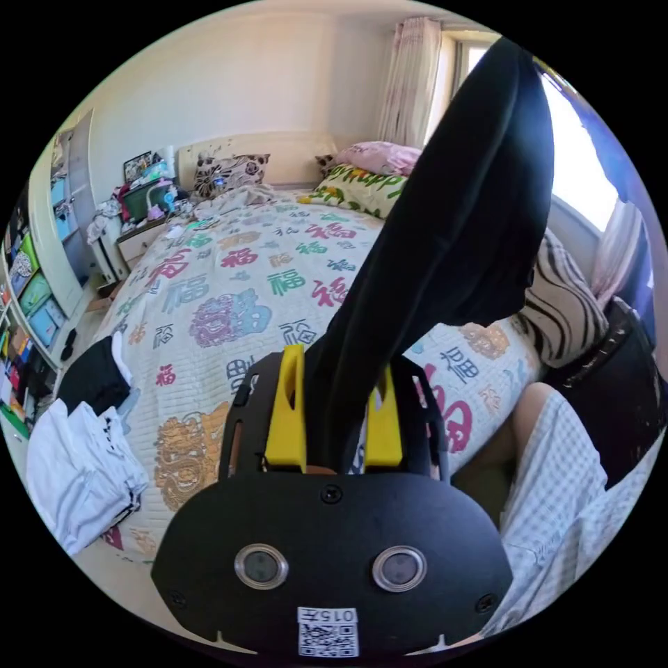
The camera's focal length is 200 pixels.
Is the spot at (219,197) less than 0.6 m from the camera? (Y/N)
N
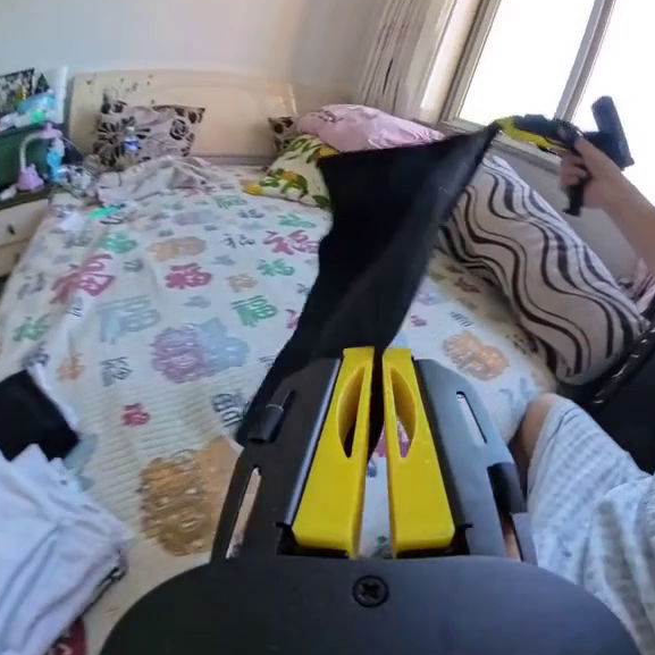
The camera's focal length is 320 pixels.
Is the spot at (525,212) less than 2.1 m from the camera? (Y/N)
Y
